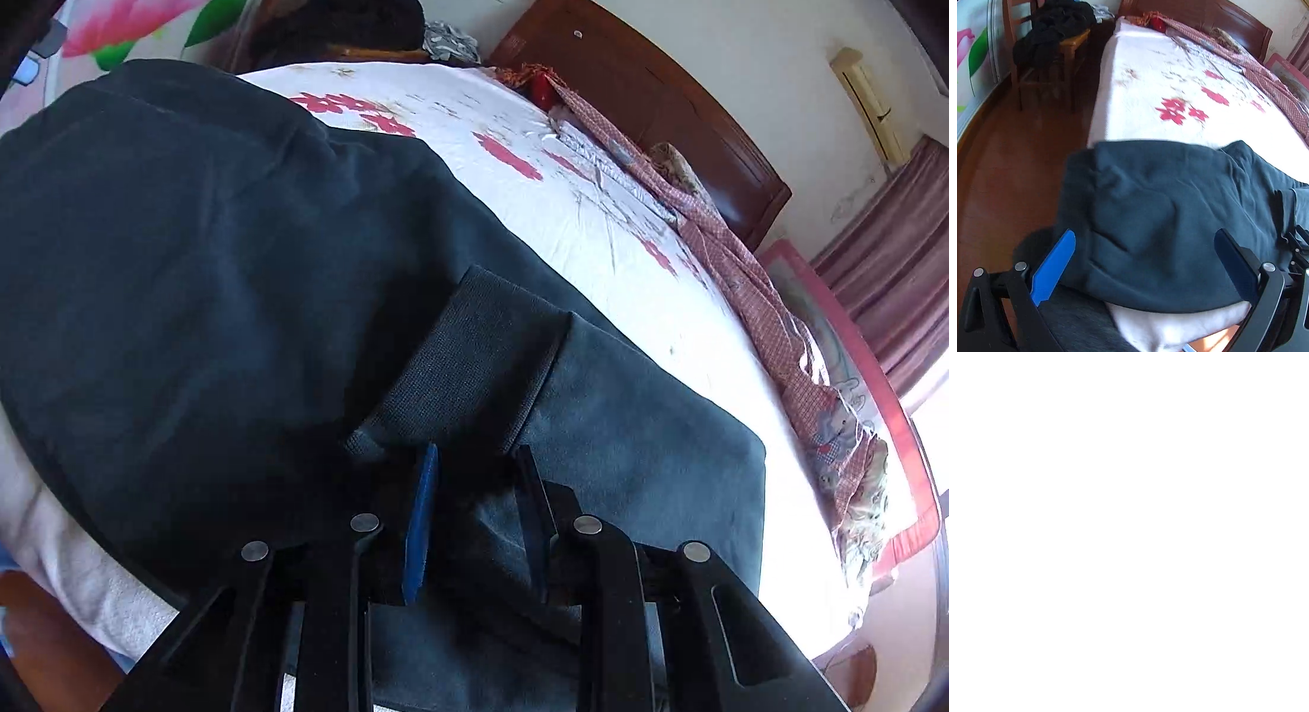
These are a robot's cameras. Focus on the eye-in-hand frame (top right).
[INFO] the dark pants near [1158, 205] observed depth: 171 mm.
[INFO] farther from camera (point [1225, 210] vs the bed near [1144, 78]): The bed near [1144, 78].
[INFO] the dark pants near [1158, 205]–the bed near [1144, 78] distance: 344 mm.
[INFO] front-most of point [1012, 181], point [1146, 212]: Point [1146, 212].
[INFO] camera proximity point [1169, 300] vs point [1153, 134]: Point [1169, 300].
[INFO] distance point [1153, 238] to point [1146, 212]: 27 mm.
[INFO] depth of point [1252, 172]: 248 mm.
